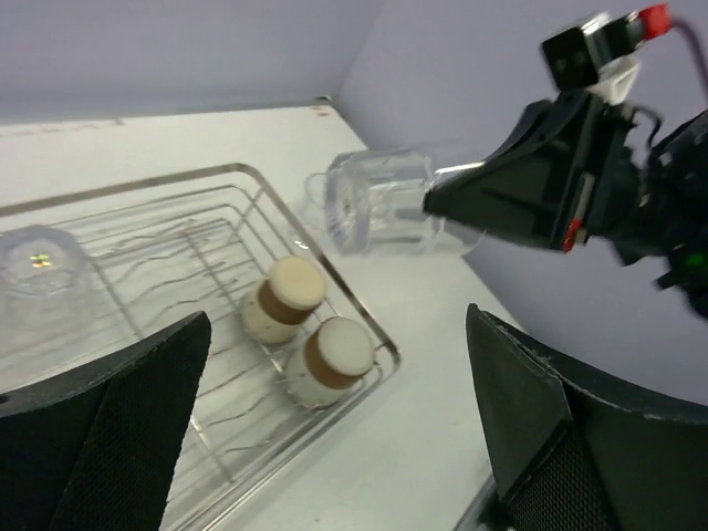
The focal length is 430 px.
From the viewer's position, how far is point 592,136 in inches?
10.46

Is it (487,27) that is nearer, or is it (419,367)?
(419,367)

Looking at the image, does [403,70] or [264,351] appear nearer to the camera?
[264,351]

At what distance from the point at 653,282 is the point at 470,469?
420mm

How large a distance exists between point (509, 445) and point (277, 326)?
0.38 metres

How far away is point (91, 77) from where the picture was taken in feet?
1.91

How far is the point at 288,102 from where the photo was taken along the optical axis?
883mm

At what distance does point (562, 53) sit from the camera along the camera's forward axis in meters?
0.30

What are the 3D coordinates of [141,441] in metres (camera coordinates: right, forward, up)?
(-0.051, 0.099, -0.040)

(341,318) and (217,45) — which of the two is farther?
(217,45)

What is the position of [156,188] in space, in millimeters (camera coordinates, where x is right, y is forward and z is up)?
(-271, 569, 107)

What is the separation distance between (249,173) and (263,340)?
0.664 ft

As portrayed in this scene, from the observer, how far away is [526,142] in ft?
0.87

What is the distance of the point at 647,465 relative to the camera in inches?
2.40

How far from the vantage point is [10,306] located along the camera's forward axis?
32.8cm

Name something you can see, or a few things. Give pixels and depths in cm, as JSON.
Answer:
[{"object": "tan cups", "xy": [285, 297], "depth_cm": 43.9}, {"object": "held tumbler", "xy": [376, 201], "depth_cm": 26.4}]

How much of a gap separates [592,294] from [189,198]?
0.67 meters

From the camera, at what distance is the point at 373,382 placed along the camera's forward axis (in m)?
0.56
